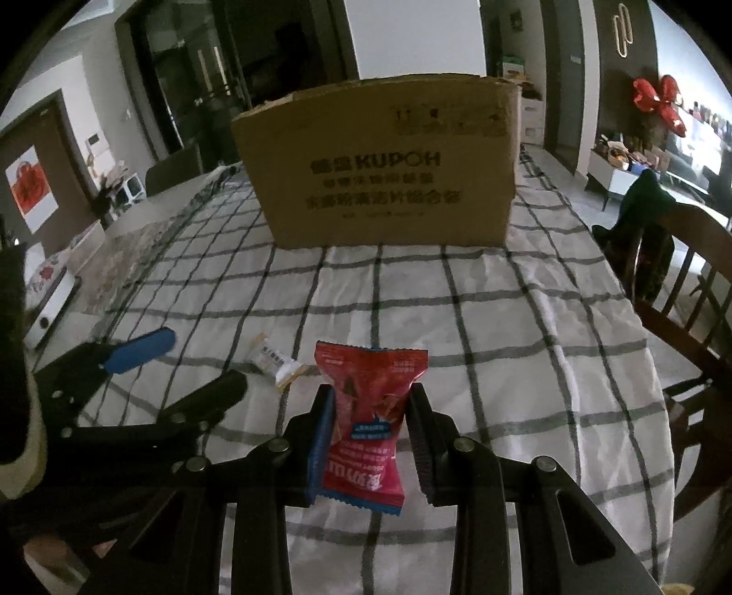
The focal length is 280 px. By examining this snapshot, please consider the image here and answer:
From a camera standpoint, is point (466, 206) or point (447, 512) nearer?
point (447, 512)

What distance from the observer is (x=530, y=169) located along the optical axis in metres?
0.35

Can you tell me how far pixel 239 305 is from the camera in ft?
0.80

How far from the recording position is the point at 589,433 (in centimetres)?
12.1

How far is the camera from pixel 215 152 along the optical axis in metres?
1.49

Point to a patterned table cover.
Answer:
(115,270)

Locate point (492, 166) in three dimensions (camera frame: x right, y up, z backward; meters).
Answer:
(0.092, 0.112, -0.177)

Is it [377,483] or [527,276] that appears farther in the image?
[527,276]

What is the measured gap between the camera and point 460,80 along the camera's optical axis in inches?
5.16

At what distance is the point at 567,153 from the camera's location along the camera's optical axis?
1.97m

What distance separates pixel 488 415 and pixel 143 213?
100.6 cm

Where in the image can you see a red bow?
(659,99)

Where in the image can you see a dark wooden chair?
(677,284)

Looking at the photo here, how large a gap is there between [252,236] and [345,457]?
0.30 m

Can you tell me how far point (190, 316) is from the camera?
24.8 centimetres

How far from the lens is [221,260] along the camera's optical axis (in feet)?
1.00

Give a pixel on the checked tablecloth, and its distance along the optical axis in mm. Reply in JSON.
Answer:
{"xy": [503, 343], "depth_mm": 175}

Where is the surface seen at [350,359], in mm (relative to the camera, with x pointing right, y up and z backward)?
(-9, -20, -124)

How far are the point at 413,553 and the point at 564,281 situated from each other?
0.23 m

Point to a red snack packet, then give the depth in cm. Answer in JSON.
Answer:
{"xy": [366, 458], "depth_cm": 10.5}

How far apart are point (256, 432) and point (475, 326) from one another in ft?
0.54
